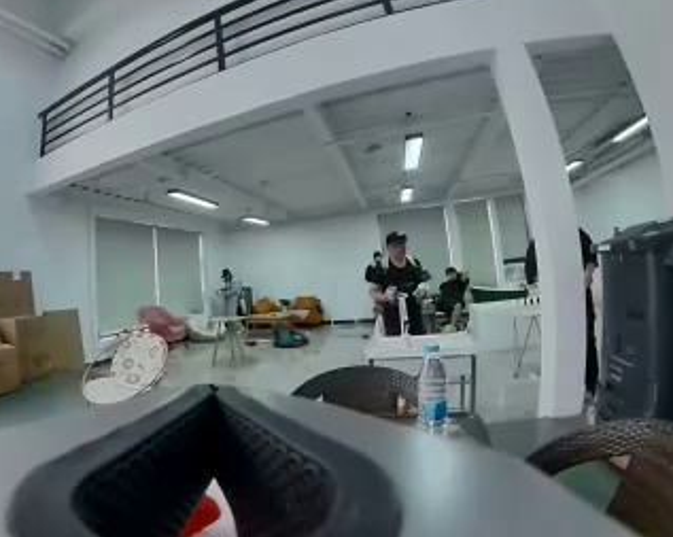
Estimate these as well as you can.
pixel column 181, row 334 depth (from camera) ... 506.0 cm
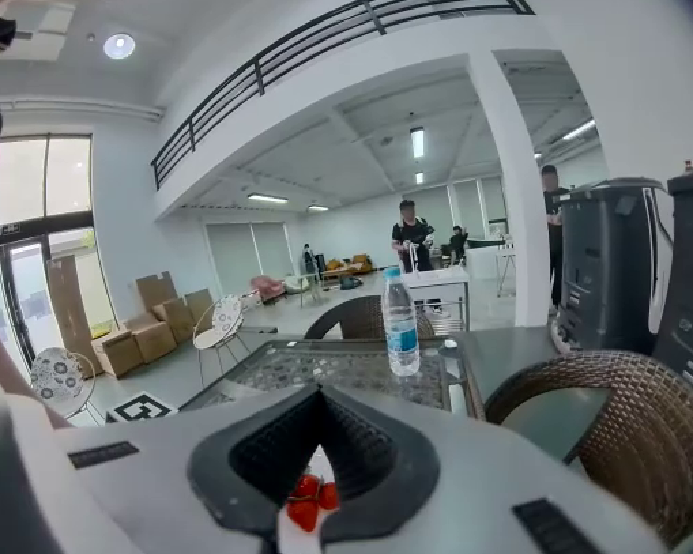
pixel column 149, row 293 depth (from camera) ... 243.4 cm
